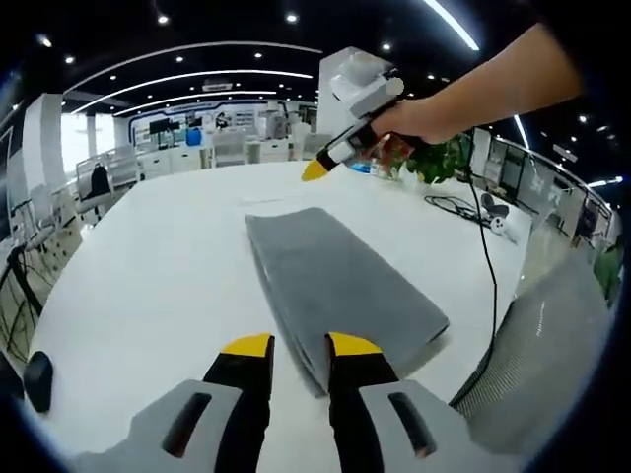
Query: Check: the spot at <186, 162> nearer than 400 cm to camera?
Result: yes
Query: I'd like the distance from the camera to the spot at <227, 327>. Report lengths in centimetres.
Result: 20.7 cm
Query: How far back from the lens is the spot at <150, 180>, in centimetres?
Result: 79.7 cm
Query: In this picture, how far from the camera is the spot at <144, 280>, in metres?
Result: 0.247 m
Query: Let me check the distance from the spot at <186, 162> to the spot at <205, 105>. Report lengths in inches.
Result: 168.6 in
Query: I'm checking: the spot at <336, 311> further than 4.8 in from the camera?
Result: yes
